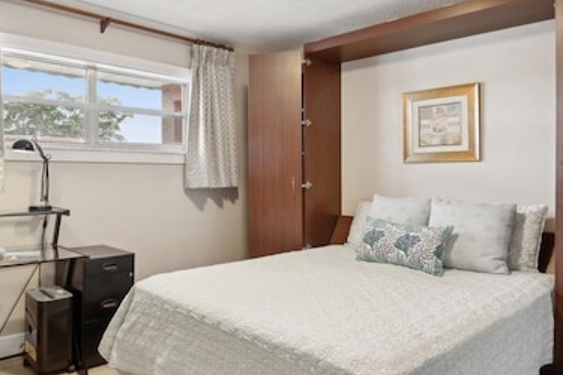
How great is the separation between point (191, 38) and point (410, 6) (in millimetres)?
1684

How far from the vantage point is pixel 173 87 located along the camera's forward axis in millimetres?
3726

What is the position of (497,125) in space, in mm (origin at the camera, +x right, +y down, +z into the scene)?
(1435, -423, 3300)

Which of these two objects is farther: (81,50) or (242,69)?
(242,69)

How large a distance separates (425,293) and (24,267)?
8.00 ft

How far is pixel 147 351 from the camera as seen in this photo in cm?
208

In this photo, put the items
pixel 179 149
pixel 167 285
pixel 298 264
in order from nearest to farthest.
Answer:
pixel 167 285 → pixel 298 264 → pixel 179 149

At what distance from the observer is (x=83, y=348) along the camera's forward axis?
255 centimetres

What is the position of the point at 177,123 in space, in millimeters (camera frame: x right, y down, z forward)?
(-893, -547, 3758)

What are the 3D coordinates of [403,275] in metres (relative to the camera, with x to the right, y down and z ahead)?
(0.65, 0.48, 2.59)

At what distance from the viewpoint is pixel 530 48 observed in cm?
318

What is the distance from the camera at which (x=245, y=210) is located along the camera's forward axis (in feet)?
13.8

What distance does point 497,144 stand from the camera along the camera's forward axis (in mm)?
3305

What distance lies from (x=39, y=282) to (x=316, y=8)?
274cm

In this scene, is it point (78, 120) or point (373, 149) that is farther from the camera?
point (373, 149)

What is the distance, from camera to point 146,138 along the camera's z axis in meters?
3.54

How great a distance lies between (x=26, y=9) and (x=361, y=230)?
2.78 m

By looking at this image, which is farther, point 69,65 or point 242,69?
point 242,69

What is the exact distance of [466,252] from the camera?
280 cm

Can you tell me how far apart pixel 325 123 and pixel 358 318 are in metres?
2.36

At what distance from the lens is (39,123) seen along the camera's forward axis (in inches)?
115

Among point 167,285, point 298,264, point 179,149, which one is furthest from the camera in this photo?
point 179,149

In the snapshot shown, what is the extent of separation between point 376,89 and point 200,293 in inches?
98.9
